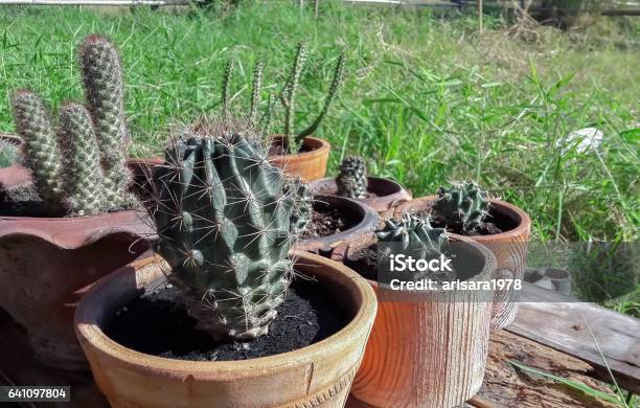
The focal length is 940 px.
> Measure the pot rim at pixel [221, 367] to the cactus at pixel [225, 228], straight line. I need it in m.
0.071 m.
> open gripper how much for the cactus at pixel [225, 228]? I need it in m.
0.067 m.
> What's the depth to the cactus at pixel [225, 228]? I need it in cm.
47.8 cm.
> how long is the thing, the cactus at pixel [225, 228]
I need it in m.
0.114 m.
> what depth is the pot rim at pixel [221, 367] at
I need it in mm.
454 mm.
